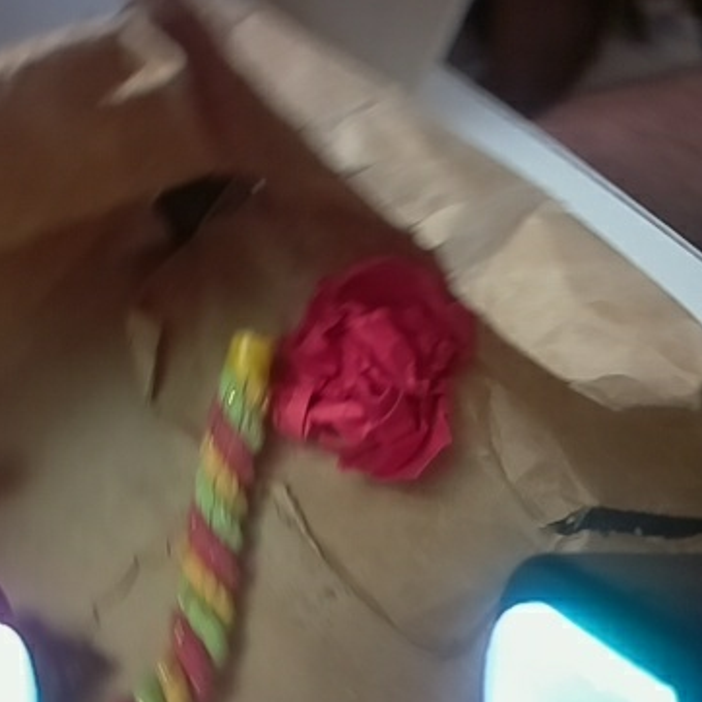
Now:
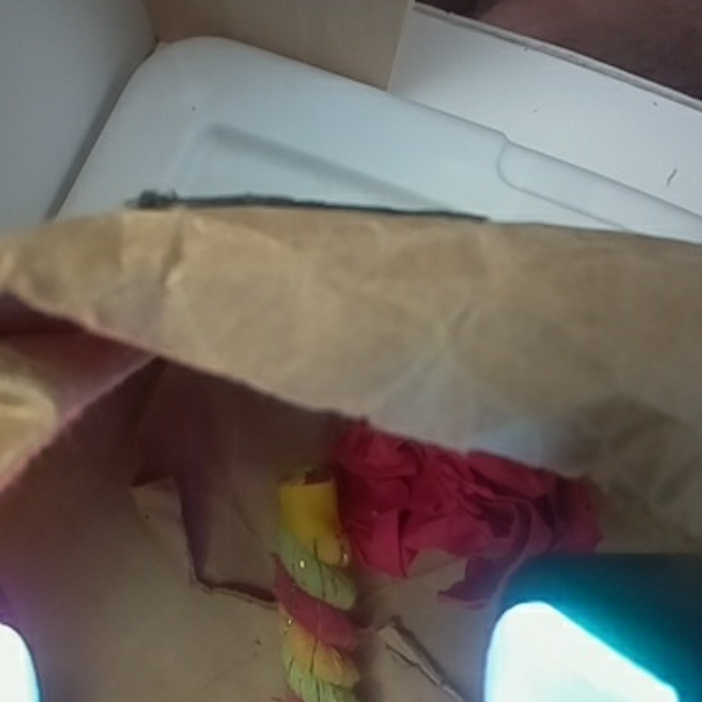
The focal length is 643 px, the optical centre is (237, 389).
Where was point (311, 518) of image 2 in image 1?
[249, 361]
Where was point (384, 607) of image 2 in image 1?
[282, 466]
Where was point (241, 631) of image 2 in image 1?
[168, 461]
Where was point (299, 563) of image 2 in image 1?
[231, 391]
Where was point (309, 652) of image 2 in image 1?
[216, 468]
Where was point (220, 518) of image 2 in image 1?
[180, 371]
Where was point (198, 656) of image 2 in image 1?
[130, 471]
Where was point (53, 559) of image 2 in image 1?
[44, 364]
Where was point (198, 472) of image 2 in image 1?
[176, 331]
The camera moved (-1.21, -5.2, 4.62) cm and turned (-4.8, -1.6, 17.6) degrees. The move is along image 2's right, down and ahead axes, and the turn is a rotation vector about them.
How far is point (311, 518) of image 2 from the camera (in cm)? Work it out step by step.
Same point in image 1: (249, 361)
Lens distortion: small
Without the rotation = (249, 361) rotated by (4.8, 1.6, -17.6) degrees = (249, 302)
Shift in y = 302 - 518 = -216 px
Pixels from centre = 302 - 389 = -87 px
Depth = (focal length * move down - pixels from centre * move ahead) / shift = (643 * (-5.2) - (-87) * 4.62) / (-216) = (-3343.6 - (-401.94)) / (-216) = -2941.66 / (-216) = 13.6 cm
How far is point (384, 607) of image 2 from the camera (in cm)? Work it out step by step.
Same point in image 1: (282, 466)
Lens distortion: small
Without the rotation = (282, 466) rotated by (4.8, 1.6, -17.6) degrees = (312, 393)
Shift in y = 393 - 607 = -214 px
Pixels from centre = 393 - 389 = 4 px
Depth = (focal length * move down - pixels from centre * move ahead) / shift = (643 * (-5.2) - 4 * 4.62) / (-214) = (-3343.6 - 18.48) / (-214) = -3362.08 / (-214) = 15.7 cm
